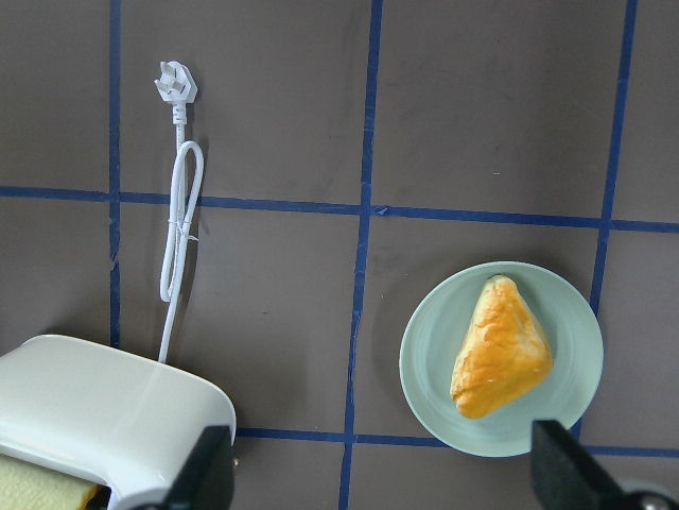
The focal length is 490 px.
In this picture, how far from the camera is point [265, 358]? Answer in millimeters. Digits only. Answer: 501
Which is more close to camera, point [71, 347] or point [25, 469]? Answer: point [25, 469]
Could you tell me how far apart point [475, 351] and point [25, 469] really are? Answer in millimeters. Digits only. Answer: 374
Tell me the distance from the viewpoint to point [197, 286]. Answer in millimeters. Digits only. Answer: 490
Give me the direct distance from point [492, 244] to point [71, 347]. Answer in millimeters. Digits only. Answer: 416
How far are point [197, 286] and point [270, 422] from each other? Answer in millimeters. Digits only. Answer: 160
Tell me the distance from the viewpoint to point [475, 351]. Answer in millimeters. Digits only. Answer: 455
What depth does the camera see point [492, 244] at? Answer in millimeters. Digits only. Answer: 481
